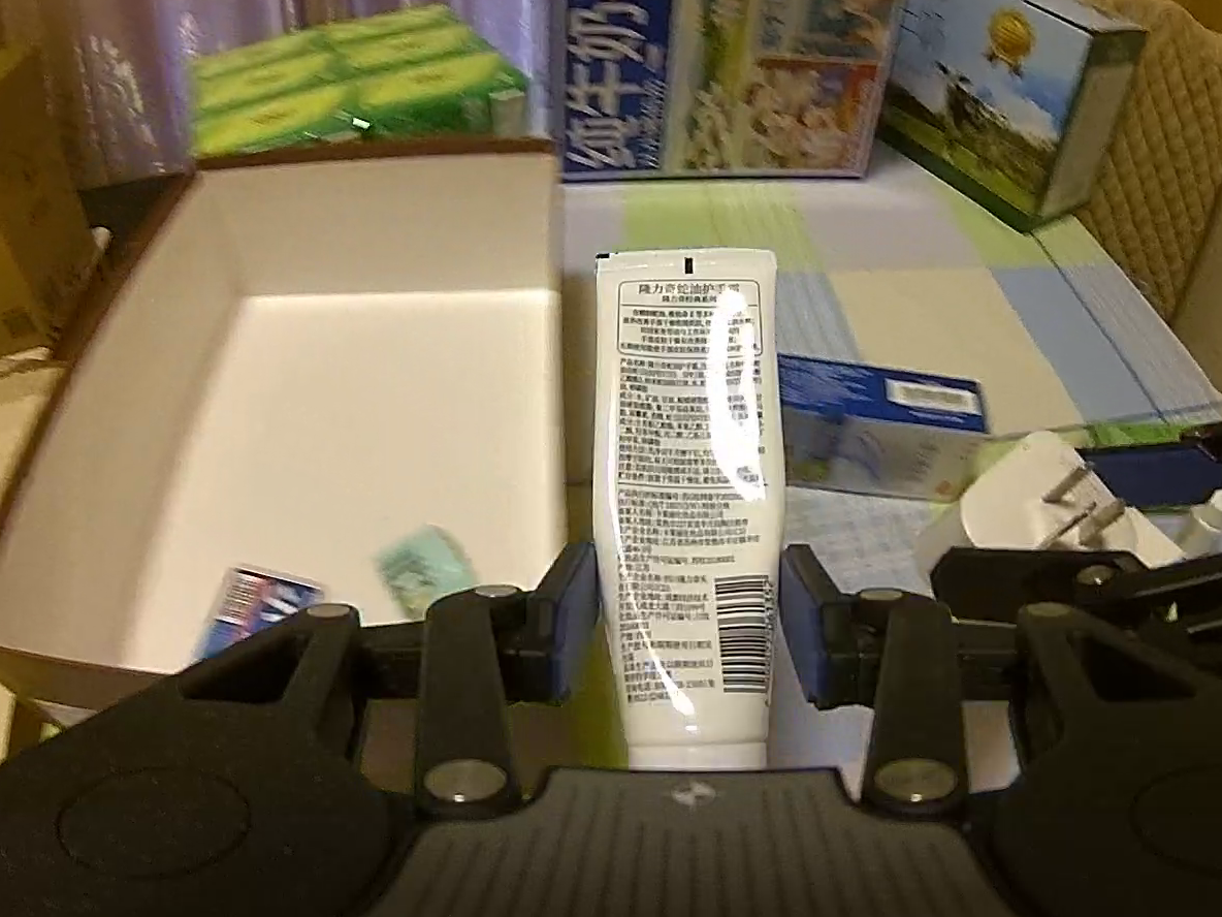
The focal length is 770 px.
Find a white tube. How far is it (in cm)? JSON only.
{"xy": [690, 464], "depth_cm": 14.5}
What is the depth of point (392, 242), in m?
0.472
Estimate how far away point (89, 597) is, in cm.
27.3
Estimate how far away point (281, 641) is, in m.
0.080
